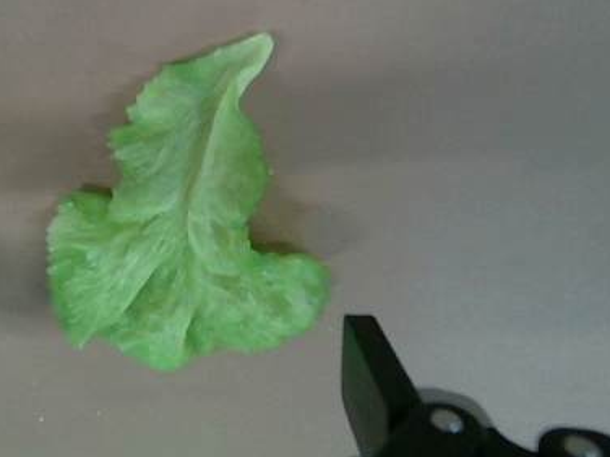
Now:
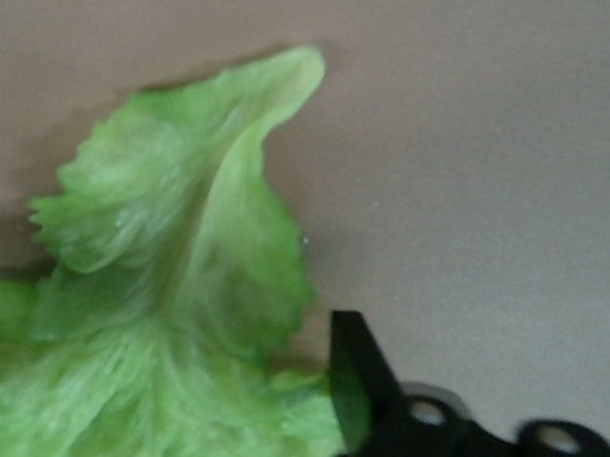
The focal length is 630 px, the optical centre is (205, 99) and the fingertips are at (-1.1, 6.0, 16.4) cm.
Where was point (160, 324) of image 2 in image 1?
[187, 214]
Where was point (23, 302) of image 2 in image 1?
[102, 203]
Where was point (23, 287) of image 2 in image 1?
[101, 196]
